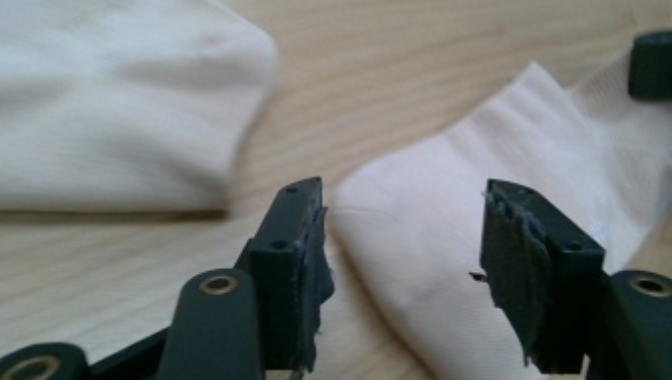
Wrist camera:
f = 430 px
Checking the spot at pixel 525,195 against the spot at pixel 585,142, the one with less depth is the spot at pixel 525,195.
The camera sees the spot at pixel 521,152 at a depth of 6.6 inches.
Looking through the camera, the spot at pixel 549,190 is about 6.4 inches away.
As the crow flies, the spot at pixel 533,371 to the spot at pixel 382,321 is 1.8 inches.
